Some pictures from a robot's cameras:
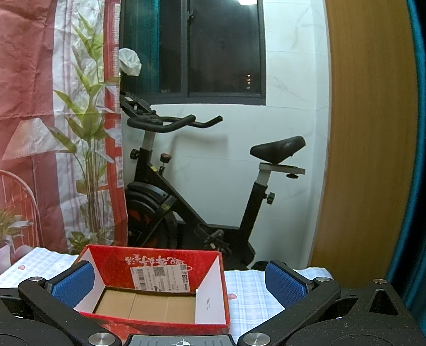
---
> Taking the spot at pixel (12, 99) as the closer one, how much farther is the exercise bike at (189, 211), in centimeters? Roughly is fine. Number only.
66
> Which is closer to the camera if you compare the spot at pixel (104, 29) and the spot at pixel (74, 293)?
spot at pixel (74, 293)
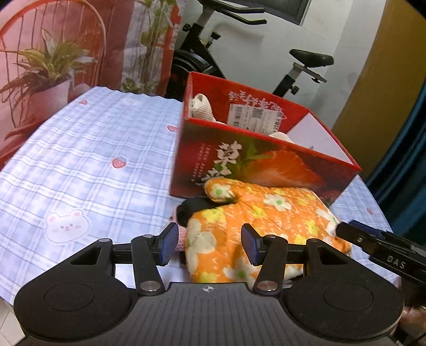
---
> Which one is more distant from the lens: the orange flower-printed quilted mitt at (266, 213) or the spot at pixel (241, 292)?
orange flower-printed quilted mitt at (266, 213)
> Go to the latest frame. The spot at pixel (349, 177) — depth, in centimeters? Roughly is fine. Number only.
28
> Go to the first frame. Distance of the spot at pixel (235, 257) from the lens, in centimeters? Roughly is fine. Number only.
124
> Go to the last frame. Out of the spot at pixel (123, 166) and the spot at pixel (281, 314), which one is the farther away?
spot at pixel (123, 166)
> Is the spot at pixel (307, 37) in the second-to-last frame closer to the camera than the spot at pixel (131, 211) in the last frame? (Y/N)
N
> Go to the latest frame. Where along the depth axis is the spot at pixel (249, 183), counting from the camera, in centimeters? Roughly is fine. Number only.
28
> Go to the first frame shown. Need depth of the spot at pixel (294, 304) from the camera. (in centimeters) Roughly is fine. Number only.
7
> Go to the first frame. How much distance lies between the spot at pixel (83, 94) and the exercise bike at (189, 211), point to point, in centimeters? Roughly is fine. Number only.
73
